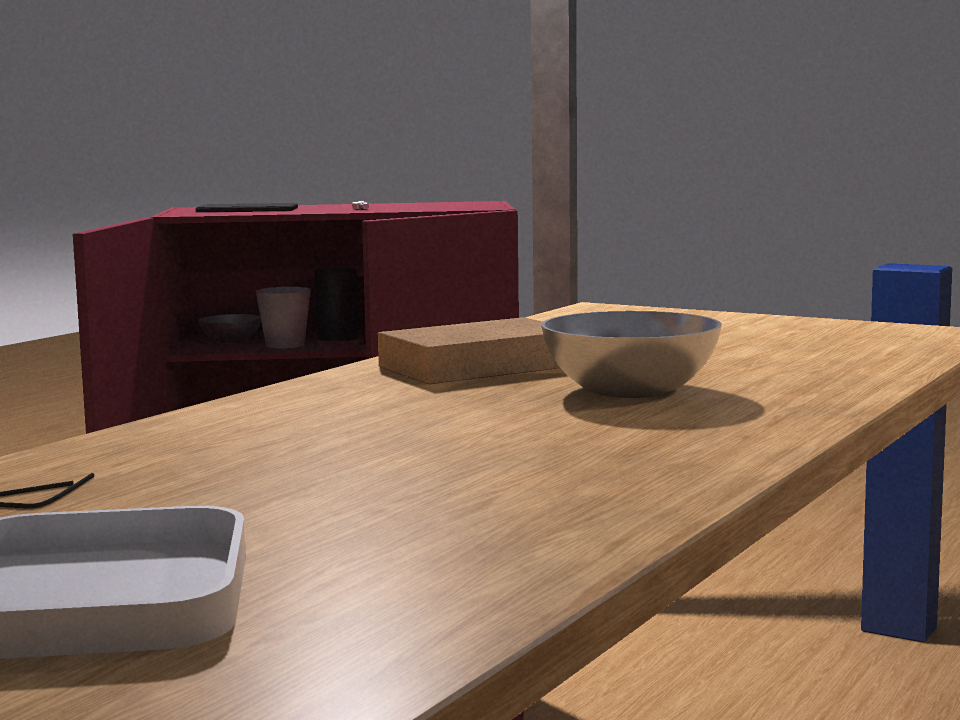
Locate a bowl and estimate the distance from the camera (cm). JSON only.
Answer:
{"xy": [631, 357], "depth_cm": 111.5}

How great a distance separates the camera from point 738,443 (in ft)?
3.28

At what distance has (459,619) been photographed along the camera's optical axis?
2.182 feet

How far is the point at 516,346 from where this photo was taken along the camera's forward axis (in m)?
1.27

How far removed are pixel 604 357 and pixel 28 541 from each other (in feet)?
1.64

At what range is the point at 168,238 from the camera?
222.9 cm

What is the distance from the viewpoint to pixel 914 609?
8.763 ft

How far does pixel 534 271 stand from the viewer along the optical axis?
279.0cm

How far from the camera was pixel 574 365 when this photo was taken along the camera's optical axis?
1.15m

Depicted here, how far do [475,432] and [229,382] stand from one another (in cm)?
140.4

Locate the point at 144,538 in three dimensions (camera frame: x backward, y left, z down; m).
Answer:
(-0.780, 0.185, 0.098)

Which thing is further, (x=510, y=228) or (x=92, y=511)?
(x=510, y=228)

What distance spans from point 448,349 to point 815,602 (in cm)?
188.3

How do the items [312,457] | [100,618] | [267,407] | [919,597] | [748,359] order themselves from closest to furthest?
1. [100,618]
2. [312,457]
3. [267,407]
4. [748,359]
5. [919,597]

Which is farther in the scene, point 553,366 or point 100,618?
point 553,366

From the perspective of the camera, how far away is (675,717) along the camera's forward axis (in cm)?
236.8

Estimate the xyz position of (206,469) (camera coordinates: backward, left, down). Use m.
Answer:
(-0.951, 0.184, 0.074)

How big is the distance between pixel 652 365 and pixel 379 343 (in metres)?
0.30
